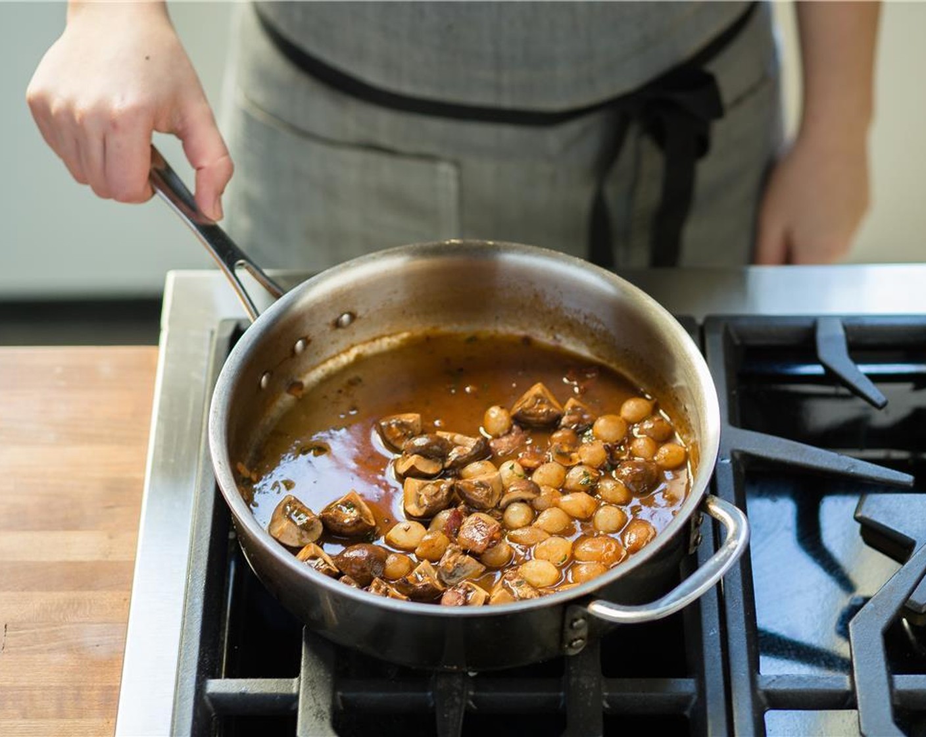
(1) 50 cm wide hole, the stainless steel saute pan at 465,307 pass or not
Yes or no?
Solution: Yes
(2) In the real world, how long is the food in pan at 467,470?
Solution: ~25.9 cm
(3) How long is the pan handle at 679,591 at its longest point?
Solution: ~11.1 cm
